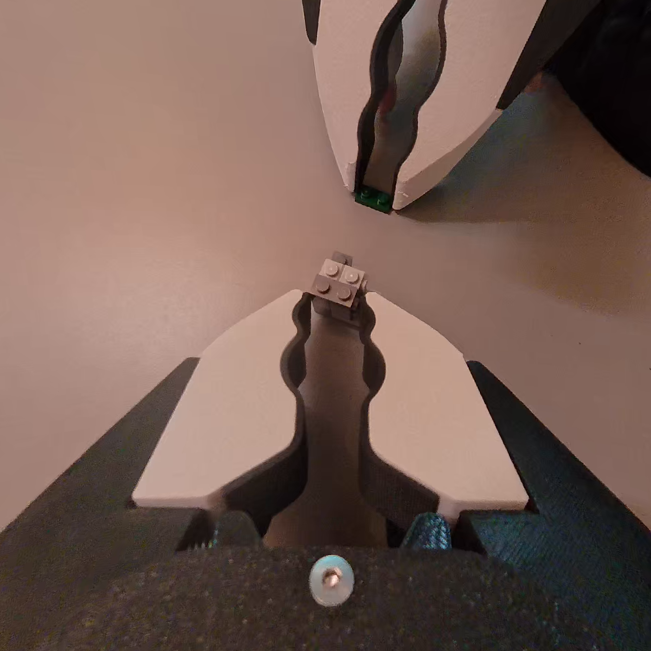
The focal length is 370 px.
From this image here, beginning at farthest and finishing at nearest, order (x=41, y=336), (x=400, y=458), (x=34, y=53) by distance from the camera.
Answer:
1. (x=34, y=53)
2. (x=41, y=336)
3. (x=400, y=458)

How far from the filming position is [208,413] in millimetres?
79

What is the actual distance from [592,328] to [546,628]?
140mm

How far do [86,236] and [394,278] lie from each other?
0.459 ft

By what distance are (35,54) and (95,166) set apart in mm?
79

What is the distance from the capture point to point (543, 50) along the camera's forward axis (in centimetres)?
10.6

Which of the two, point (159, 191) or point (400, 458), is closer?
point (400, 458)

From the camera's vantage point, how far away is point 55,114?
0.622 feet

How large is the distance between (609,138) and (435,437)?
0.183 metres

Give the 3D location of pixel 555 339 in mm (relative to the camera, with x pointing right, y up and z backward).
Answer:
(95, -6, -150)

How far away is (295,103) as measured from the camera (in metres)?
0.185

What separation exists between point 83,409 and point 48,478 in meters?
0.027

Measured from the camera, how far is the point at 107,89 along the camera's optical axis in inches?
7.55

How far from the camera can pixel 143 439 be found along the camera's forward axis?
73mm

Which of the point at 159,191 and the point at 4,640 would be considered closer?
the point at 4,640

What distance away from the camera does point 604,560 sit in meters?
0.054

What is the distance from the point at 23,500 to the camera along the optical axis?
146 mm

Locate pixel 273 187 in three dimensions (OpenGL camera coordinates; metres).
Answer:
(-0.023, 0.064, -0.174)

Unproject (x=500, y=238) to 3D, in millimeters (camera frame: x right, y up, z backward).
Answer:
(78, 39, -162)

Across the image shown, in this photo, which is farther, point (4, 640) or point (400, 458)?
point (400, 458)

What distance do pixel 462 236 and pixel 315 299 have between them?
0.074m

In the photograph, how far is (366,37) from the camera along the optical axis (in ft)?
0.401

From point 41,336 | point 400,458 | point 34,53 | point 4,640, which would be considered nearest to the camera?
point 4,640
